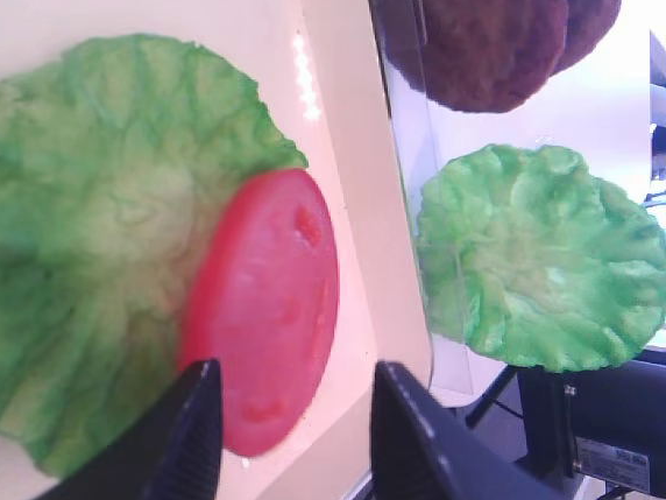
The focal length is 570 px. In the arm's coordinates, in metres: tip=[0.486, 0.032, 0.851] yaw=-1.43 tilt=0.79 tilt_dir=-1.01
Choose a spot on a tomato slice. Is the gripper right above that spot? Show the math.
Tomato slice: pixel (264, 305)
Where the gripper would land: (210, 354)
Offset right in the picture ≈ 0.019 m
Offset up in the picture ≈ 0.010 m
Picture right, in the arm's axes = (cos(yaw), sin(yaw)) = (cos(-1.43), sin(-1.43)) = (0.140, -0.990)
Picture up, in the arm's axes = (-sin(yaw), cos(yaw)) = (0.990, 0.140)
Move = offset right · picture right + offset up · picture up = 0.019 · (0.140, -0.990) + 0.010 · (0.990, 0.140) = (0.013, -0.017) m
New position = tip + move = (0.486, 0.032) + (0.013, -0.017) = (0.499, 0.015) m
Length of the move = √(0.013² + (-0.017)²) = 0.021 m
Lined up (within 0.02 m)? 0.021 ≥ 0.02, so no
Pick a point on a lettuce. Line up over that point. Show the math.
Lettuce: pixel (73, 231)
Where the gripper would land: (210, 354)
Offset right in the picture ≈ -0.025 m
Offset up in the picture ≈ 0.032 m
Picture right, in the arm's axes = (cos(yaw), sin(yaw)) = (cos(-1.43), sin(-1.43)) = (0.140, -0.990)
Picture up, in the arm's axes = (-sin(yaw), cos(yaw)) = (0.990, 0.140)
Move = offset right · picture right + offset up · picture up = -0.025 · (0.140, -0.990) + 0.032 · (0.990, 0.140) = (0.028, 0.029) m
New position = tip + move = (0.486, 0.032) + (0.028, 0.029) = (0.514, 0.061) m
Length of the move = √(0.028² + 0.029²) = 0.040 m
Lined up already (within 0.02 m)? 0.040 ≥ 0.02, so no
